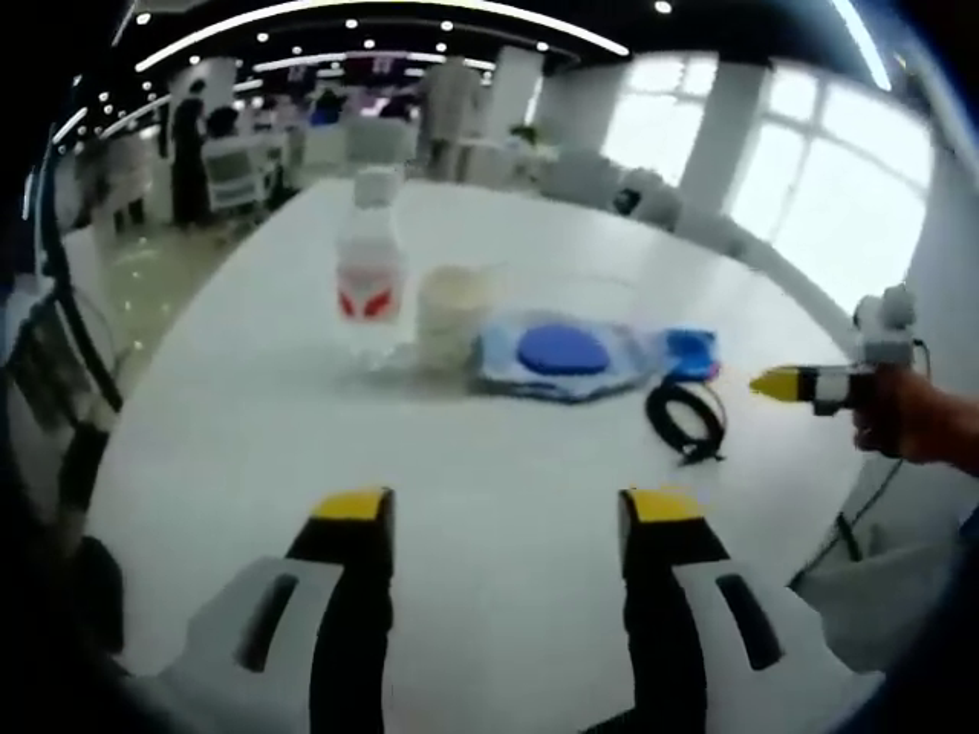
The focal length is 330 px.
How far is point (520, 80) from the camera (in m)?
3.677
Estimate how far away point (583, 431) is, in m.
0.285
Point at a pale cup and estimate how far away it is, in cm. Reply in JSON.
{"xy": [453, 309], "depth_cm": 25.3}
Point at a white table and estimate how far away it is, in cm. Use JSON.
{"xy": [230, 398], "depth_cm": 21.0}
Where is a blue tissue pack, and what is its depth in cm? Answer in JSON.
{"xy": [692, 352], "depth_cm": 40.5}
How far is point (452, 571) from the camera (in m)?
0.170
